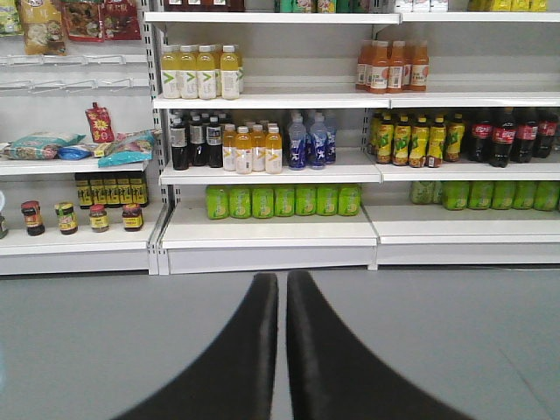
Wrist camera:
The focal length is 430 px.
> Can you tell how far the shelves at (272, 229) is from the camera? Answer in a sentence.
The shelves at (272, 229) appears at a camera distance of 184 cm.
> Range to the spot at (68, 224)? Answer in a sentence.
The distance between the lens and the spot at (68, 224) is 180 cm.
> Would you say the spot at (514, 59) or the spot at (516, 335) is farther from the camera? Answer in a sentence.
Of the spot at (514, 59) and the spot at (516, 335), the more distant from the viewpoint is the spot at (514, 59).
> How much is the distance from the spot at (516, 335) to the shelves at (272, 229)? Answer in a sentence.
The actual distance between the spot at (516, 335) and the shelves at (272, 229) is close to 97 cm.
> The spot at (344, 198) is how far from the camera? Answer in a sentence.
The camera is separated from the spot at (344, 198) by 190 cm.
